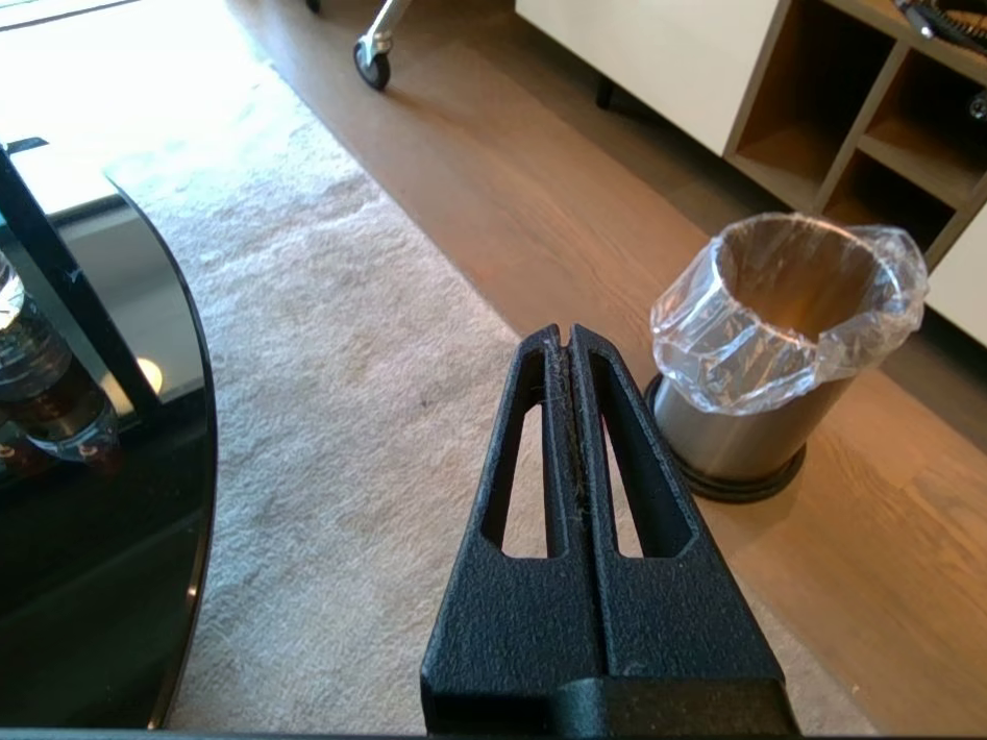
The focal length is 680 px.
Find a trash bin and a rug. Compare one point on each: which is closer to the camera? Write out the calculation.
Trash bin: pixel (790, 305), depth: about 83.4 cm
Rug: pixel (360, 342), depth: about 102.0 cm
Compare the depths: 83.4 < 102.0
Closer: trash bin
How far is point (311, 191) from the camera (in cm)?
121.7
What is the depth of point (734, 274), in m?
0.777
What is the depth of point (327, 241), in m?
1.144
